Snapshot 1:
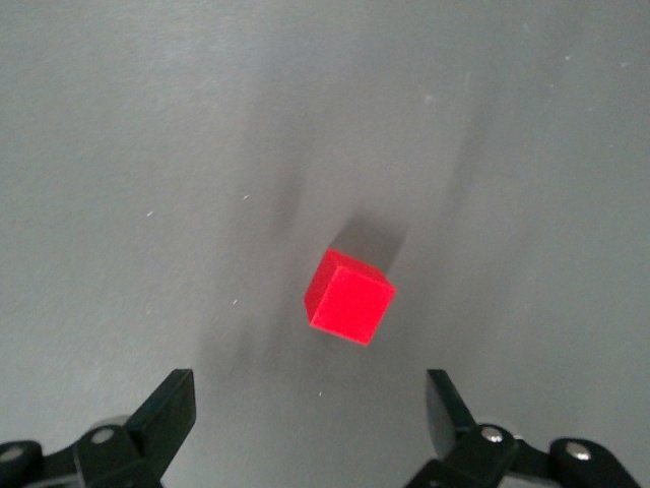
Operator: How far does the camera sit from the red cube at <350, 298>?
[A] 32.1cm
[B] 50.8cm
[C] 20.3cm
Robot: [C]
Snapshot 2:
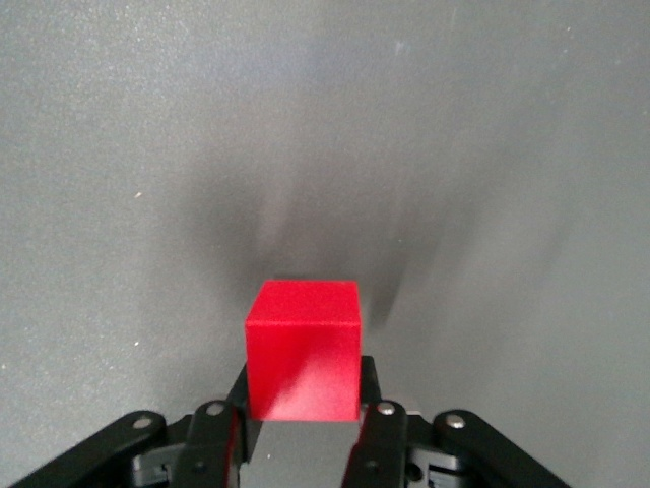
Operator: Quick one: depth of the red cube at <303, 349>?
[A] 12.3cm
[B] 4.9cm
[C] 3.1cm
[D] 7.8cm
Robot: [A]
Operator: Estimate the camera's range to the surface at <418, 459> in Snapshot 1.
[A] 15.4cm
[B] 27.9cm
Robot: [B]
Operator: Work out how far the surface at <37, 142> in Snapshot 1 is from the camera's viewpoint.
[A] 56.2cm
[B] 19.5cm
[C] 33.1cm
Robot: [B]
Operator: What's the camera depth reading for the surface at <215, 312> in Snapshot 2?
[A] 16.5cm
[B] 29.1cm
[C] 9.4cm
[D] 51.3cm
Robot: [A]
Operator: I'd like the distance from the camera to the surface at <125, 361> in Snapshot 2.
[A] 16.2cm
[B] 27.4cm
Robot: [A]
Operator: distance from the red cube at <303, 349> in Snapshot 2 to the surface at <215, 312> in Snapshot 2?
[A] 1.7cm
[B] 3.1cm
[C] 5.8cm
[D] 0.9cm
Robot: [C]
